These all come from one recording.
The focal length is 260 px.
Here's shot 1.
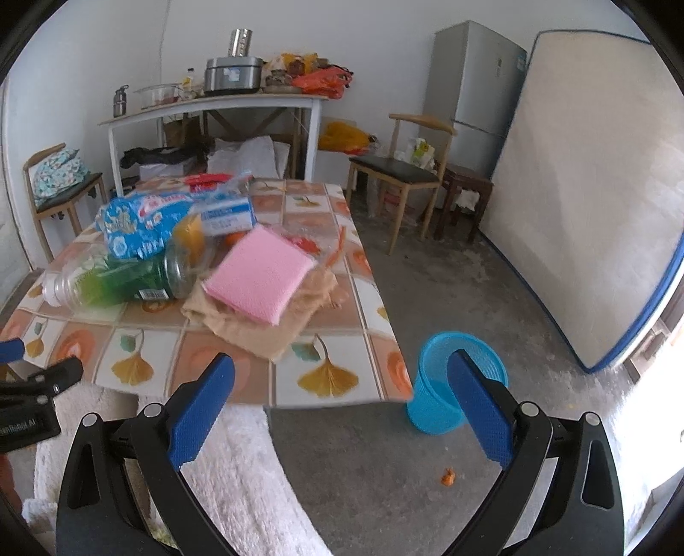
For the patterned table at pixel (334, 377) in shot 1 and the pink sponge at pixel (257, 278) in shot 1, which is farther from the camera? The pink sponge
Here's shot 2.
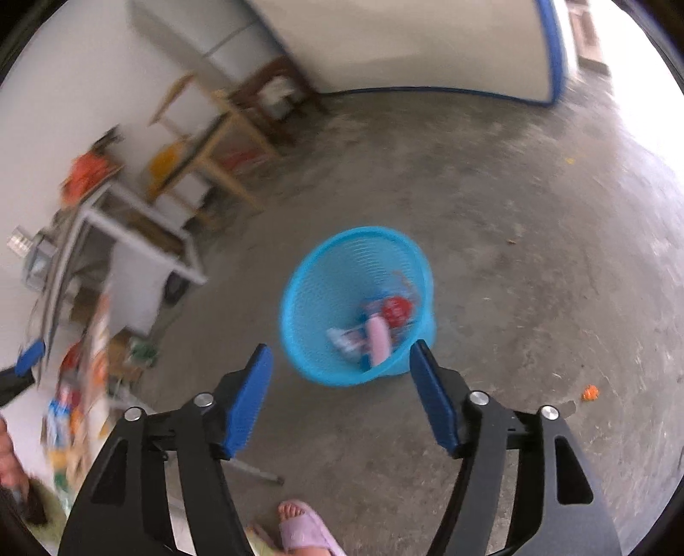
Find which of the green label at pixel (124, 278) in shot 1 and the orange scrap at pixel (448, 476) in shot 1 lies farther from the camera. The orange scrap
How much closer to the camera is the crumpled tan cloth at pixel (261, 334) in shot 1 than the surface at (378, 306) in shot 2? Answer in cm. 28 cm
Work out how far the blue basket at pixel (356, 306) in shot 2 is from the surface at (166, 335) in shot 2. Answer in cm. 120 cm
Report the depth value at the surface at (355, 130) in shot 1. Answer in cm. 201 cm
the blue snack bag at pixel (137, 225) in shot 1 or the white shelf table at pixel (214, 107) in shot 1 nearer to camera The blue snack bag
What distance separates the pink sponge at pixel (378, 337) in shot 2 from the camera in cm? 48 cm
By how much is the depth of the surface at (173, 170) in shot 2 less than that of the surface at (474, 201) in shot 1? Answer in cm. 42 cm
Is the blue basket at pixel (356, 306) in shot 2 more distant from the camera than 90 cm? Nope
